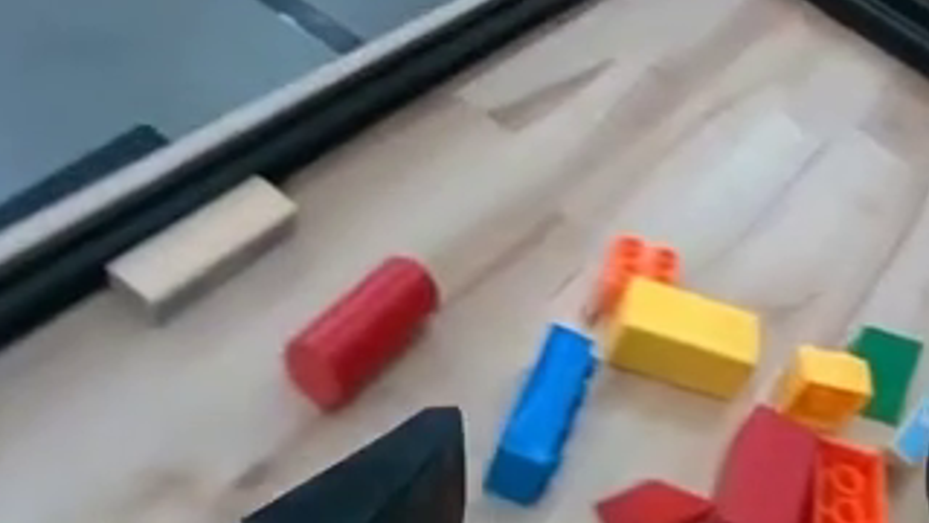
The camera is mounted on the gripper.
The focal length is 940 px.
from the camera's view, the red block at (361, 329) is, relative to the wooden block at (207, 248), on the right.
To place the blue brick at (529, 451) at the red block at (361, 329), the robot would have to move it horizontally to the left in the image.
The answer for where the blue brick at (529, 451) is vertically in the image relative to the wooden block at (207, 248) is down.
